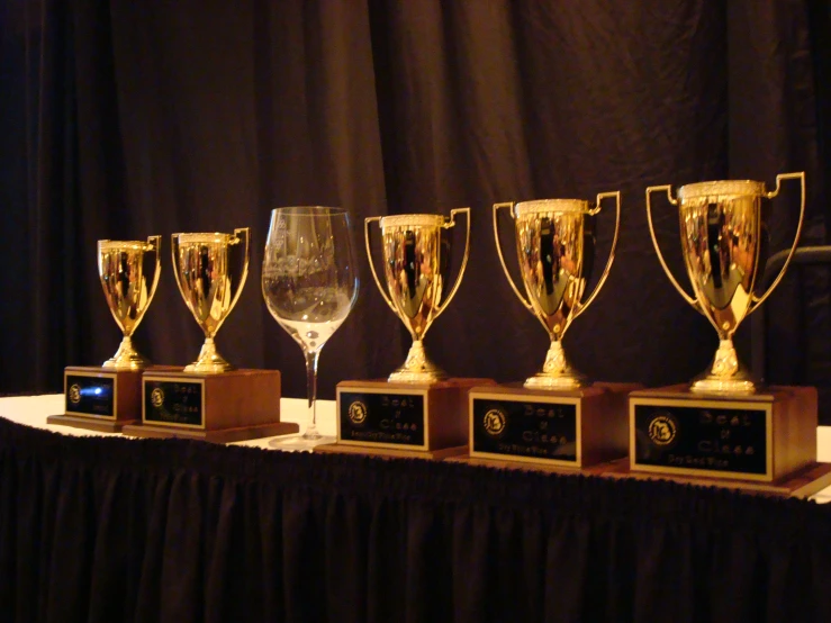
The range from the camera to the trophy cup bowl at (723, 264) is 111.5cm.
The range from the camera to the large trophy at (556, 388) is 115.2cm.
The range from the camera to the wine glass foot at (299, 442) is 132.2cm.
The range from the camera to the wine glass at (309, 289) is 132.9cm.
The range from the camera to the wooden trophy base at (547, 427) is 112.7cm.
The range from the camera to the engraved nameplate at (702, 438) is 105.0cm.
